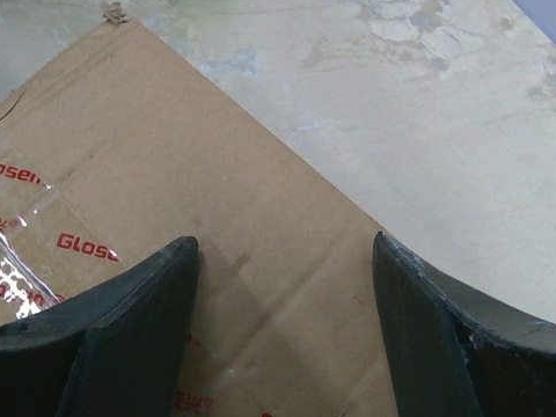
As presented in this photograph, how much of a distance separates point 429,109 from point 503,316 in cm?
32.4

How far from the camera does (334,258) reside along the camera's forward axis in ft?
0.498

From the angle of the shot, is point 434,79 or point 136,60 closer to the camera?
point 136,60

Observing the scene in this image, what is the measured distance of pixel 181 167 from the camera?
160mm

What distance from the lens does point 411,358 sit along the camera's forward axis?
106 mm

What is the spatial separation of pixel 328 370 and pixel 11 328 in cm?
9.2

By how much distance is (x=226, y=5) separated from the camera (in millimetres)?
404

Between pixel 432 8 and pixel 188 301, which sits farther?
pixel 432 8

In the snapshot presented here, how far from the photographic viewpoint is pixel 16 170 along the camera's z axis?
0.157m

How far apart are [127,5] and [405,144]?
275 mm

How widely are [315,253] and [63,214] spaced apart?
0.085m

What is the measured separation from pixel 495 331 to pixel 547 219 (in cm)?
33.1

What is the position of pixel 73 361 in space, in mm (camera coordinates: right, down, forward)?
(-29, 22, 66)

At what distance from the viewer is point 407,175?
362 mm

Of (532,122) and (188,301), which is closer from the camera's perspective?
(188,301)

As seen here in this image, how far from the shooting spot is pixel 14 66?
0.384 meters

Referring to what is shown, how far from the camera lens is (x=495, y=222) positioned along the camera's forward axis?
0.352 m

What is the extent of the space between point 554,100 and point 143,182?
0.373 meters

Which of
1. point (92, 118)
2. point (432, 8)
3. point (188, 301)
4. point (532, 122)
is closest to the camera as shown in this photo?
point (188, 301)

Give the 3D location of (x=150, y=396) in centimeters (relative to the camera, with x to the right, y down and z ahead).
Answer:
(-2.8, 4.2, 10.2)

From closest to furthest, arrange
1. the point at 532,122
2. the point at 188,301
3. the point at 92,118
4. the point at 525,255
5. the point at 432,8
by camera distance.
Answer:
the point at 188,301
the point at 92,118
the point at 525,255
the point at 532,122
the point at 432,8

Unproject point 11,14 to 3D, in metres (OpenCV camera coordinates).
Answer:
(-0.238, -0.173, 0.398)

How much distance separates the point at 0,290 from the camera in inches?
5.68
